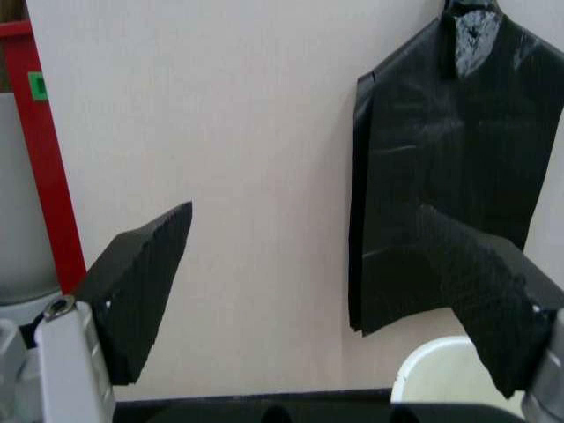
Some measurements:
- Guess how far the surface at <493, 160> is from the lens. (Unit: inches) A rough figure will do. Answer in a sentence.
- From the viewpoint of this photo, the surface at <493, 160> is 17 in away.
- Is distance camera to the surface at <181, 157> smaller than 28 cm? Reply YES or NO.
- NO
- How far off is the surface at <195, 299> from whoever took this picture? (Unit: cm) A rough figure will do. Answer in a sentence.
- Seen from the camera, the surface at <195, 299> lies at a depth of 51 cm.
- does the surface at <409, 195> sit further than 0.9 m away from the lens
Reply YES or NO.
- NO
